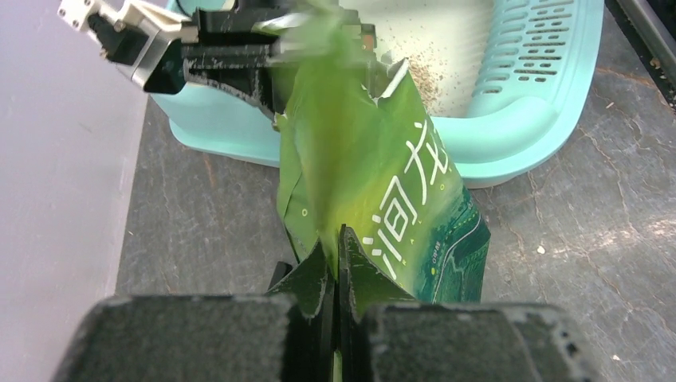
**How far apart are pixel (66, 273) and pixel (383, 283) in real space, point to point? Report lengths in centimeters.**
53.8

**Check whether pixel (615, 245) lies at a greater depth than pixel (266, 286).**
no

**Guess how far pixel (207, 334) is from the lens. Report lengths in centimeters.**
3.2

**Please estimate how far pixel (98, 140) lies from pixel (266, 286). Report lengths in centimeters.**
38.2

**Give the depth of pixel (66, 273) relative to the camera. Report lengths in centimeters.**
45.7

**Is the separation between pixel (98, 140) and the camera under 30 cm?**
no

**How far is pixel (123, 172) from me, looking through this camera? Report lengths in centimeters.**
57.2

